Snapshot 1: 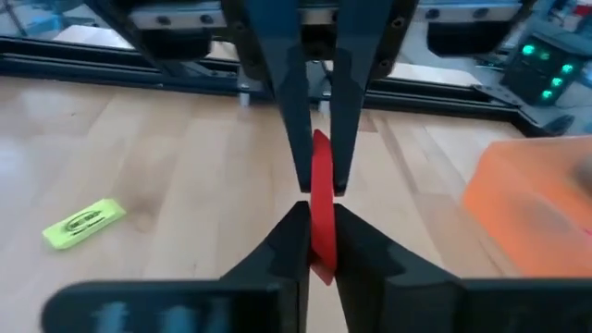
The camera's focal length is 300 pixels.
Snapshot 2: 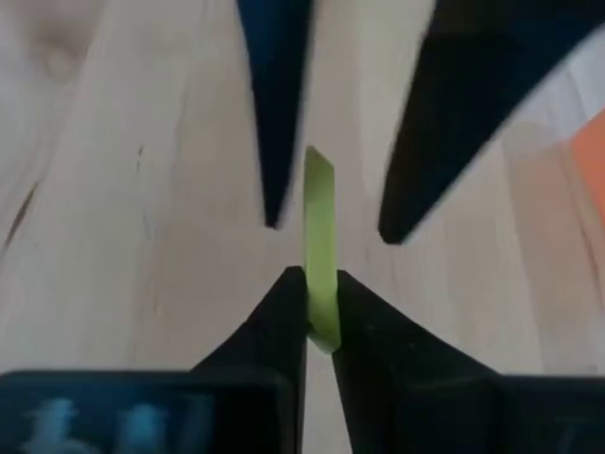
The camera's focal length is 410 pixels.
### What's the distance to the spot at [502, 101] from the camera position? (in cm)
9.1

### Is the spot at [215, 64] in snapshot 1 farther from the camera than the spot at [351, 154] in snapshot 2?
yes

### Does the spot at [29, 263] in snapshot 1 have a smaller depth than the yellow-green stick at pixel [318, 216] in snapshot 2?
no

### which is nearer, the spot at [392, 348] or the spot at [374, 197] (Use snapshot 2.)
spot at [392, 348]

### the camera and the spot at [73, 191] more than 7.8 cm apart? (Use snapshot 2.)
yes

